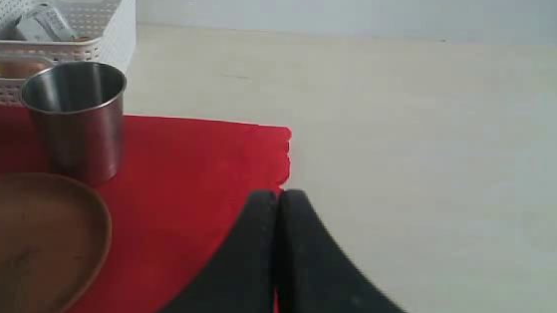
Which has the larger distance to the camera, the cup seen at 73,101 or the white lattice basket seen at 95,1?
The white lattice basket sits farther back.

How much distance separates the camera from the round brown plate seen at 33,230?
It's roughly 0.348 m from the lens.

